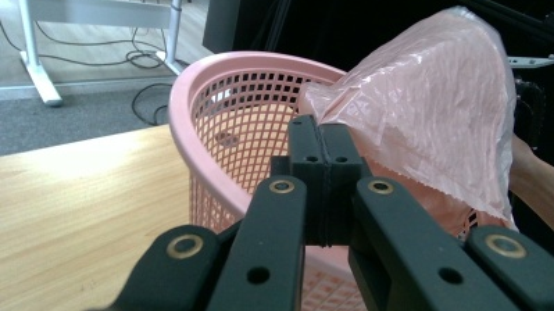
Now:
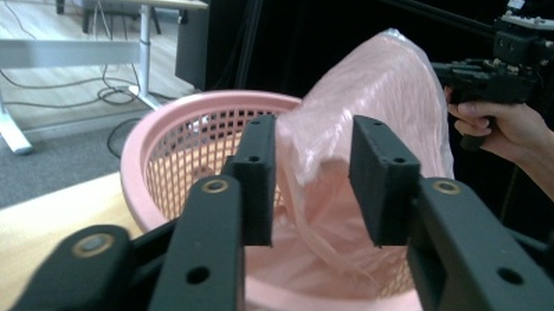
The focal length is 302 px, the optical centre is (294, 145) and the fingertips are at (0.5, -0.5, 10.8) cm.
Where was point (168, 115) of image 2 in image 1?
[209, 69]
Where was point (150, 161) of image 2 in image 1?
[192, 112]
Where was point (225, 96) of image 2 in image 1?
[265, 58]
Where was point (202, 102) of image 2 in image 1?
[241, 59]
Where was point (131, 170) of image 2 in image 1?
[180, 115]
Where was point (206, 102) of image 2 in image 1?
[246, 61]
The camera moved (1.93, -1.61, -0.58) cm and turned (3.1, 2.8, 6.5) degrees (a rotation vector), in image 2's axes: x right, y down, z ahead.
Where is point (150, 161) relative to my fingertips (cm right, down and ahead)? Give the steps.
Same point in image 1: (192, 112)
Lens distortion: small
Corrected for the turn = (192, 112) rotated by (-3.1, -2.8, -6.5) degrees = (173, 141)
Shift in x = 173 - 150 = 23 px
Pixels from centre = 173 - 294 = -121 px
Depth = (focal length × move right - pixels from centre × move ahead) / shift = (302 × 1.93 - (-121) × (-0.58)) / 23 = (582.86 - 70.18) / 23 = 512.68 / 23 = 22.3 cm
Right of the camera = (x - centre x) × depth / focal length = (150 - 294) × 22.3 / 302 = -10.6 cm
Down from the camera = (y - centre y) × depth / focal length = (161 - 145) × 22.3 / 302 = 1.2 cm
Offset = (right, down, depth) - fingertips = (-10.6, 1.2, 22.3) - (0.5, -0.5, 10.8) = (-11.1, 1.7, 11.5) cm
Between the fingers? no
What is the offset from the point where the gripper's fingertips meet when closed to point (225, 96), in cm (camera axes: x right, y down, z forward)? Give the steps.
Same point in image 1: (265, 58)
Lens distortion: small
Corrected for the turn = (265, 58) rotated by (-3.1, -2.8, -6.5) degrees = (242, 80)
Shift in x = 242 - 225 = 17 px
Pixels from centre = 242 - 294 = -52 px
Depth = (focal length × move right - pixels from centre × move ahead) / shift = (302 × 1.93 - (-52) × (-0.58)) / 17 = (582.86 - 30.16) / 17 = 552.7 / 17 = 32.5 cm
Right of the camera = (x - centre x) × depth / focal length = (225 - 294) × 32.5 / 302 = -7.4 cm
Down from the camera = (y - centre y) × depth / focal length = (96 - 145) × 32.5 / 302 = -5.3 cm
Offset = (right, down, depth) - fingertips = (-7.4, -5.3, 32.5) - (0.5, -0.5, 10.8) = (-7.9, -4.8, 21.7) cm
Between the fingers? no
